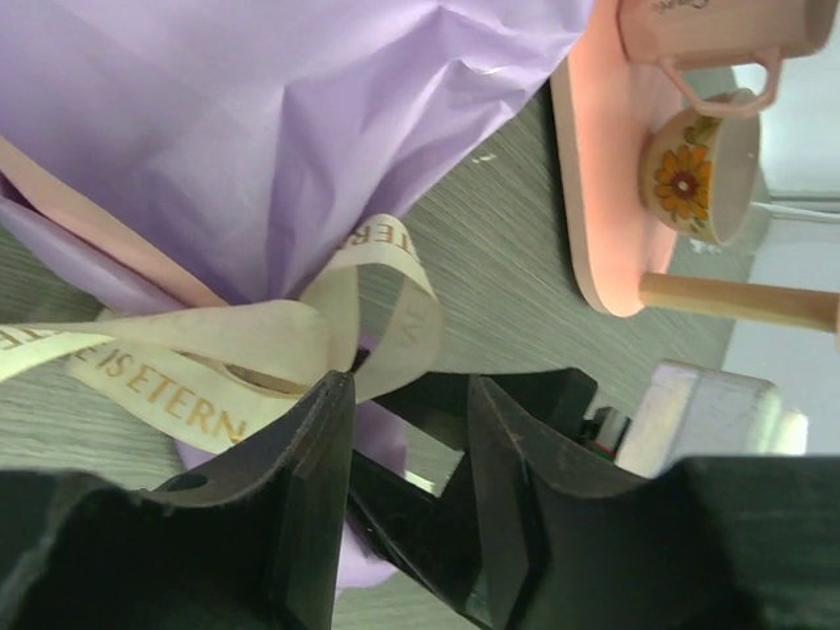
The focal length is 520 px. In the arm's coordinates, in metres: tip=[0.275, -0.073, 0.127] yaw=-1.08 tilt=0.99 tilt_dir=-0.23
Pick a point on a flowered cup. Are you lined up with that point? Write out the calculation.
Flowered cup: at (698, 171)
Spot straight below the gripper: (233, 324)
Gap right in the image ≈ 0.298 m
Gap up in the image ≈ 0.076 m
Image right, in the arm's axes = (cos(yaw), sin(yaw)) = (cos(-1.08), sin(-1.08)) = (0.471, -0.882)
Image up, in the arm's axes = (-sin(yaw), cos(yaw)) = (0.882, 0.471)
Move = gap right × image right + gap up × image up = 0.298 × (0.471, -0.882) + 0.076 × (0.882, 0.471) = (0.207, -0.227) m
New position = tip + move = (0.275, -0.073) + (0.207, -0.227) = (0.482, -0.300) m
Length of the move = √(0.207² + (-0.227)²) = 0.307 m
Lined up (within 0.02 m)? 0.307 ≥ 0.02, so no
